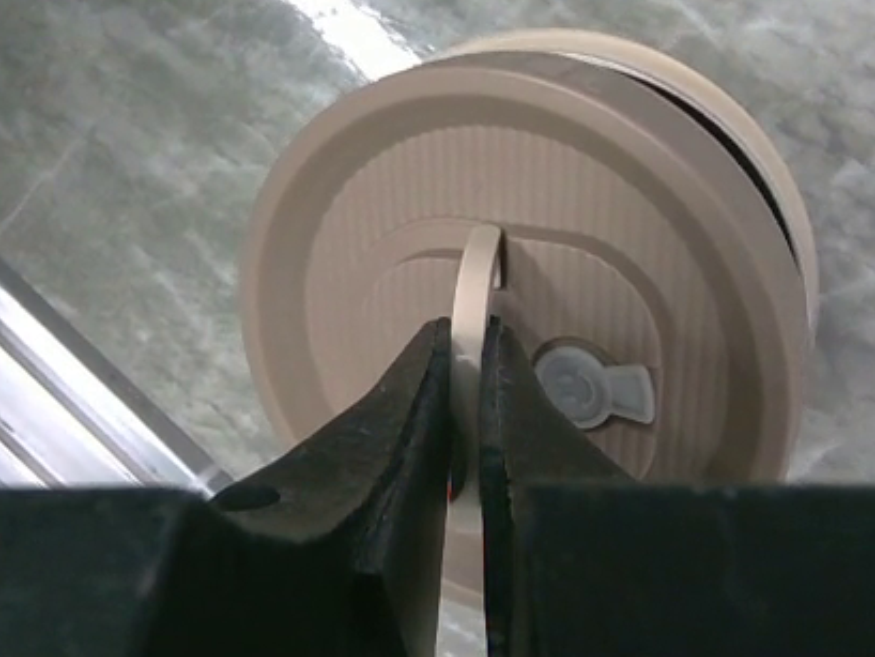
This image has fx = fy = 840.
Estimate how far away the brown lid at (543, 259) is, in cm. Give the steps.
Physical size ≈ 11.0 cm
Edges: (251, 226), (803, 290)
Size in pixels = √((803 − 251)² + (290 − 226)²) = 556 px
Depth = focal length × physical size / size in pixels = 840 × 11.0 / 556 = 16.6 cm
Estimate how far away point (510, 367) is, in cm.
11.8
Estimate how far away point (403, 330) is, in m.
0.170
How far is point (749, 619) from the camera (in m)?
0.031
